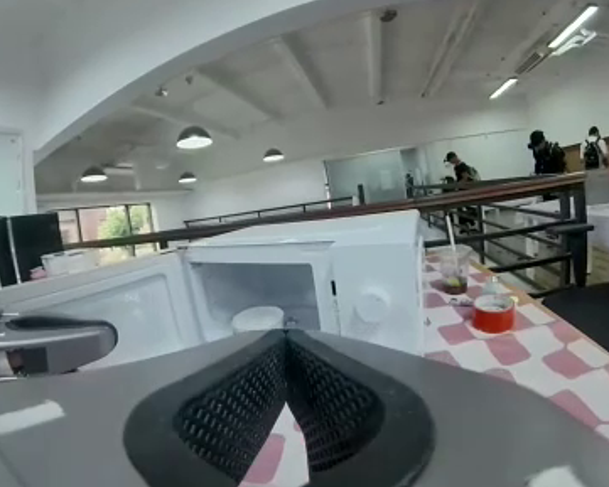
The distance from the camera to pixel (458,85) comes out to 441 cm.
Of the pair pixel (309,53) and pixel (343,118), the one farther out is pixel (343,118).
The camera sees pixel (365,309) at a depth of 29 cm.
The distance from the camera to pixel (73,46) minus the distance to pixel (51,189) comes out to -235 cm.
